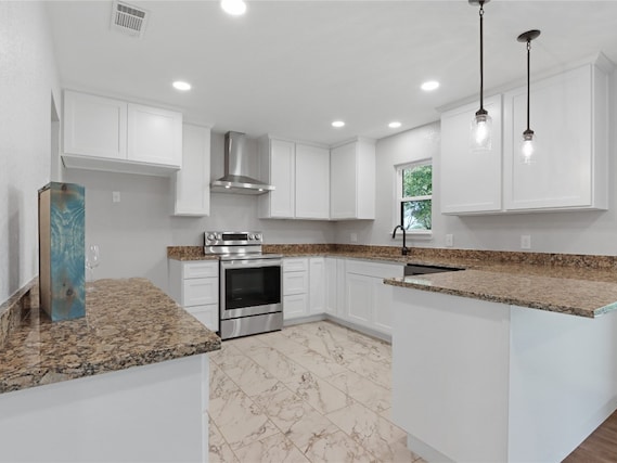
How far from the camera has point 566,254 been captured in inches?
103

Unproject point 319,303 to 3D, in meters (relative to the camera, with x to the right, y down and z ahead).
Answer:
(0.14, 0.92, 4.38)

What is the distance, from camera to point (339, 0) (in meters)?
1.82

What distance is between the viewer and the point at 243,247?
4363mm

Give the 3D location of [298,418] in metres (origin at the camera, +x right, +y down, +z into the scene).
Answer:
(-0.06, 1.15, 2.12)

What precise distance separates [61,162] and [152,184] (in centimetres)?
94

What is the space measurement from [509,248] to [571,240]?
49 centimetres

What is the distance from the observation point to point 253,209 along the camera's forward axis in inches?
180

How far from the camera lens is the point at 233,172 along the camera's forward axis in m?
4.20

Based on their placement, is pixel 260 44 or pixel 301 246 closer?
pixel 260 44

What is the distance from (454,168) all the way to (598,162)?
41.2 inches

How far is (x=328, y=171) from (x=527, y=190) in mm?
2653

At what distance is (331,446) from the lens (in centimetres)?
184

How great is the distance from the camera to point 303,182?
4552mm

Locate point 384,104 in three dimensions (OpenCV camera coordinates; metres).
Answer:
(0.73, -1.21, 3.25)

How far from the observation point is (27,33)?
4.56ft

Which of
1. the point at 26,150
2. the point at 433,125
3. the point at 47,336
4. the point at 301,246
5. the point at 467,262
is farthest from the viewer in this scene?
the point at 301,246

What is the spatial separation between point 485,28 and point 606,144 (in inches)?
50.5

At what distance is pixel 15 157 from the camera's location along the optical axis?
1177 millimetres

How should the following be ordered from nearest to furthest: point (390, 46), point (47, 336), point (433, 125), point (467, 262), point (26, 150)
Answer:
point (47, 336) → point (26, 150) → point (390, 46) → point (467, 262) → point (433, 125)

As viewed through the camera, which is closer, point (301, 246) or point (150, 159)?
point (150, 159)

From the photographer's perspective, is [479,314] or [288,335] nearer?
[479,314]

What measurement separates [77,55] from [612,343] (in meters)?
3.98
